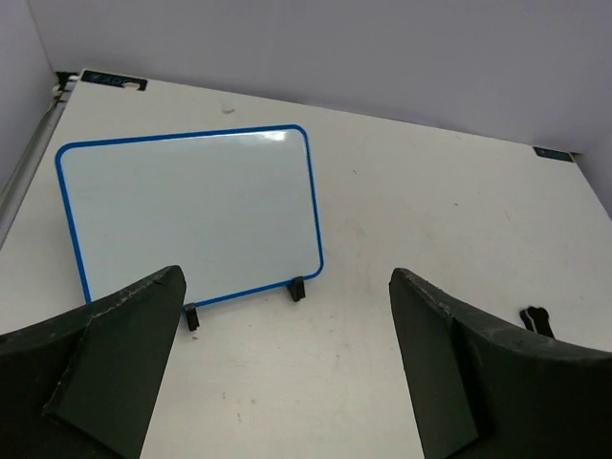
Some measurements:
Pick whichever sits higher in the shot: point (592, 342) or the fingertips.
The fingertips
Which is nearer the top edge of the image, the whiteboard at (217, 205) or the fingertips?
The whiteboard at (217, 205)
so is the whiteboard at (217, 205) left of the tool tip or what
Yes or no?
Yes
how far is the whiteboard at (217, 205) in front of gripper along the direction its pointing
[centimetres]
23.7 centimetres
